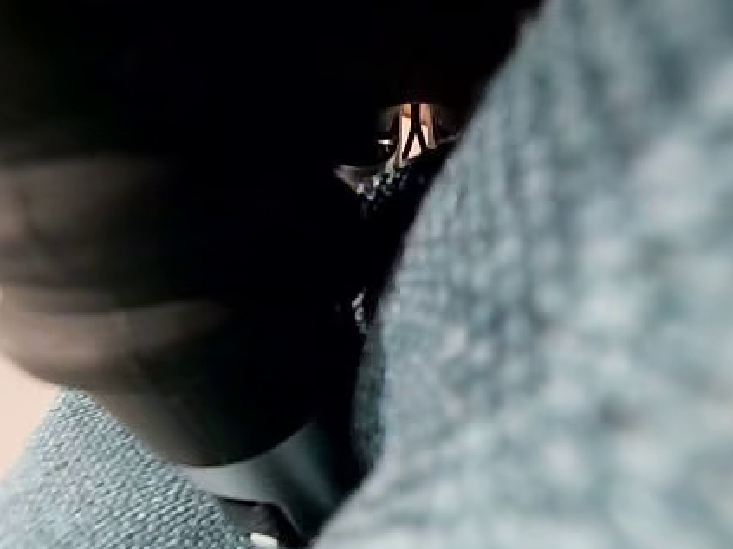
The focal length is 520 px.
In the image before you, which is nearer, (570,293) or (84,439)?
(570,293)

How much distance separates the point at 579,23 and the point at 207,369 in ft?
0.182

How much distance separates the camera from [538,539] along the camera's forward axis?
4.3cm

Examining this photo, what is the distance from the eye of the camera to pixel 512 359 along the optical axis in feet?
0.171

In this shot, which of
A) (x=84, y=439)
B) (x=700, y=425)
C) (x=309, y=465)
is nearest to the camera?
(x=700, y=425)

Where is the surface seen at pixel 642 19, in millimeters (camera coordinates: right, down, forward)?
(25, -23, 46)

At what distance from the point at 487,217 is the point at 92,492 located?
0.119 metres

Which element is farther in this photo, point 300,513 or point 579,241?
point 300,513

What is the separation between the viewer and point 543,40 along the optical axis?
0.181 feet

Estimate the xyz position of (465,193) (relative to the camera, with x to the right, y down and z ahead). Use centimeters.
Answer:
(1.2, -1.0, 6.2)

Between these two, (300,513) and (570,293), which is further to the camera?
(300,513)

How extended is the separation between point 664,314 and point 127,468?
0.412ft

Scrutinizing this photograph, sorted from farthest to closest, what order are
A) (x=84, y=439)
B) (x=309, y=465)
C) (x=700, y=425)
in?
(x=84, y=439)
(x=309, y=465)
(x=700, y=425)

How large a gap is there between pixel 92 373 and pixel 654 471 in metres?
0.060

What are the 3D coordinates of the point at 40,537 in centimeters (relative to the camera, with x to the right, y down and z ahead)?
(-7.5, 6.1, 12.5)

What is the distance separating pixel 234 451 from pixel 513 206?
51 mm

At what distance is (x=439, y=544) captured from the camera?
0.172 feet

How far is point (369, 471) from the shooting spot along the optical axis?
80mm

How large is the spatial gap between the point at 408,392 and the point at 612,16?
0.151 ft

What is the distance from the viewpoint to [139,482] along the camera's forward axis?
125 millimetres

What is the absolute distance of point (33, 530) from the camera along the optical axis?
12.7 cm

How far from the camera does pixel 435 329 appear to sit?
6.3cm

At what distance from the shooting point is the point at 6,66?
45 millimetres
